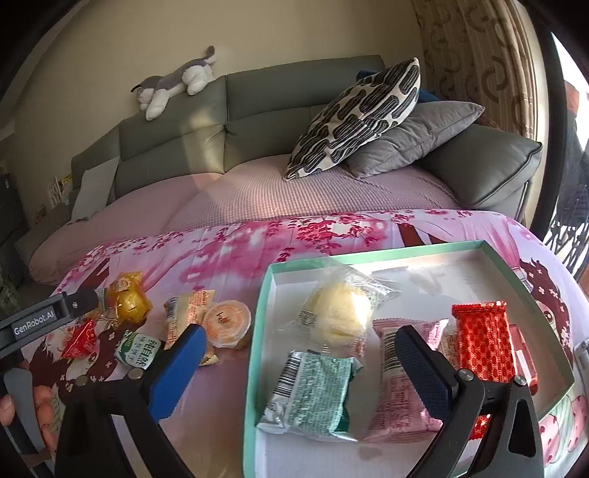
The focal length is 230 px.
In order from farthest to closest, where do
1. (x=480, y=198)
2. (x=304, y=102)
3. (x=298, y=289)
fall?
(x=304, y=102)
(x=480, y=198)
(x=298, y=289)

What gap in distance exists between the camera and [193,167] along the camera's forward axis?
88.3cm

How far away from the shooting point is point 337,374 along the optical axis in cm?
14.2

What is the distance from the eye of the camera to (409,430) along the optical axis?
0.099 metres

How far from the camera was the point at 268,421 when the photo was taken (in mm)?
126

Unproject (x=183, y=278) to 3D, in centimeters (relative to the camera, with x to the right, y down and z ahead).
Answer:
(-16.6, 2.8, 29.7)

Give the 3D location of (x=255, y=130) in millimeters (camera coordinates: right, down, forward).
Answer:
(-180, -543, 832)

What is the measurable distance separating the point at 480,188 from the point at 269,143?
77.6 centimetres

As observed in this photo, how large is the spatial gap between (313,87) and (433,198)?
75.1 centimetres

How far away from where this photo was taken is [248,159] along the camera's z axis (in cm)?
87.9

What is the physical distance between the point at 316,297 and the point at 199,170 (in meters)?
0.950

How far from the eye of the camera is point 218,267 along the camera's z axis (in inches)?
12.07

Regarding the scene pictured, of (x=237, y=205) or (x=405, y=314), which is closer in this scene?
(x=405, y=314)

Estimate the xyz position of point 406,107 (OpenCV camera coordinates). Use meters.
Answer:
(0.233, -0.327, 0.366)

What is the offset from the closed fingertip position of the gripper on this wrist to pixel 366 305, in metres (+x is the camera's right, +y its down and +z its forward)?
(0.053, 0.000, 0.045)

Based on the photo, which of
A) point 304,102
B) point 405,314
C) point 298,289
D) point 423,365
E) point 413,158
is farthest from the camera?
point 304,102

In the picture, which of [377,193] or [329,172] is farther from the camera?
[329,172]

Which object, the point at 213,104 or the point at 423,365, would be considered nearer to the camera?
the point at 423,365

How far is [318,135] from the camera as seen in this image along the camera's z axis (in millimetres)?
474

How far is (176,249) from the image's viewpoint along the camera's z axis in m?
0.363

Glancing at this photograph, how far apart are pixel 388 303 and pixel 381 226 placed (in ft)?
0.486

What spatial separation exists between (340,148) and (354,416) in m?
0.485

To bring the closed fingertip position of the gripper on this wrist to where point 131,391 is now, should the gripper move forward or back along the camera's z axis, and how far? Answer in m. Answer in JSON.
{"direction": "back", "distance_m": 0.080}

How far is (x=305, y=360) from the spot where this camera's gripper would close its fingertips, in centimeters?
4.6

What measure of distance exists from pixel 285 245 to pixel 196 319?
0.553ft

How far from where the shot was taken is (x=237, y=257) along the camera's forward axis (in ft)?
1.045

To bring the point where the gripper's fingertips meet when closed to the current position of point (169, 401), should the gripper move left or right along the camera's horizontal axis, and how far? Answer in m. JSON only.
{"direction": "left", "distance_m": 0.049}
